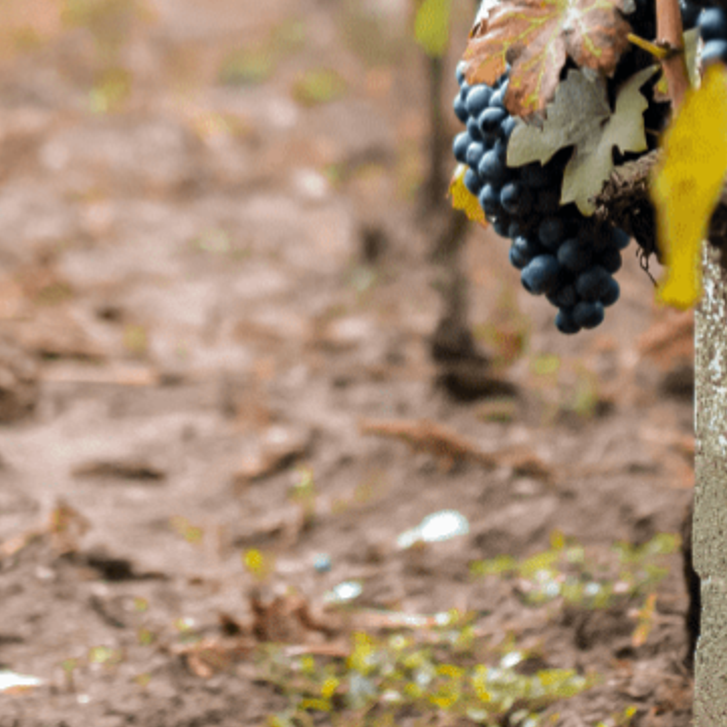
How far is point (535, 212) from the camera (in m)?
1.242
